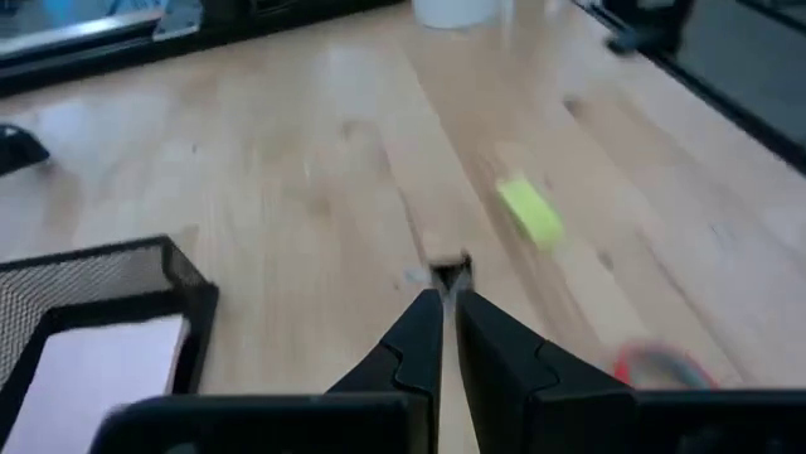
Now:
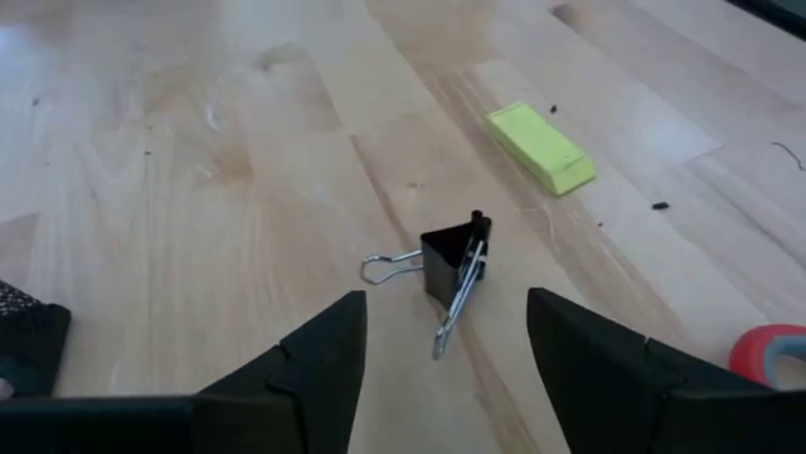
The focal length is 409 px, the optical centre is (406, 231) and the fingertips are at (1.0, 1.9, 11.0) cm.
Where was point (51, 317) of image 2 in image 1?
[209, 290]
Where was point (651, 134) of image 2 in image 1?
[617, 209]
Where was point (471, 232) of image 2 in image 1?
[463, 265]
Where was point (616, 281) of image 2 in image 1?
[563, 312]
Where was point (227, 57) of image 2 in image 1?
[320, 126]
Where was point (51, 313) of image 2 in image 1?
[209, 288]
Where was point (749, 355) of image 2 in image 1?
[622, 357]
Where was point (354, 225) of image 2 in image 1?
[394, 253]
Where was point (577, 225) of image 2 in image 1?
[546, 272]
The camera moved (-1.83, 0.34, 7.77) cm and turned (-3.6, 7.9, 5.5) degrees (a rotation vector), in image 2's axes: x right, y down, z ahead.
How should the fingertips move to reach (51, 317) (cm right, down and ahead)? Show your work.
In image 1: (209, 290)
Lens distortion: small
With the camera's turn undone = (209, 290) rotated by (3.6, -7.9, -5.5) degrees = (142, 290)
Parallax in x = 142 - 51 = 91 px
Pixels from centre = 142 - 406 = -264 px
Depth = (focal length * move right - pixels from centre * move ahead) / parallax = (409 * (-1.83) - (-264) * 7.77) / 91 = (-748.47 - (-2051.28)) / 91 = 1302.81 / 91 = 14.3 cm
Right of the camera ~ -12.6 cm
Down from the camera ~ 3.0 cm
Offset = (right, down, depth) - fingertips = (-12.6, 3.0, 14.3) - (1.0, 1.9, 11.0) = (-13.6, 1.1, 3.3) cm
Is that point where the fingertips would close? no
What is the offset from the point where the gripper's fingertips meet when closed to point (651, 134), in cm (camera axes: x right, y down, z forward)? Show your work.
In image 1: (617, 209)
Lens distortion: small
With the camera's turn undone = (617, 209) rotated by (3.6, -7.9, -5.5) degrees = (547, 169)
Parallax in x = 547 - 651 = -104 px
Pixels from centre = 547 - 406 = 141 px
Depth = (focal length * move right - pixels from centre * move ahead) / parallax = (409 * (-1.83) - 141 * 7.77) / (-104) = (-748.47 - 1095.57) / (-104) = -1844.04 / (-104) = 17.7 cm
Right of the camera ~ 10.7 cm
Down from the camera ~ -4.3 cm
Offset = (right, down, depth) - fingertips = (10.7, -4.3, 17.7) - (1.0, 1.9, 11.0) = (9.7, -6.2, 6.7) cm
Is that point where the fingertips would close? no
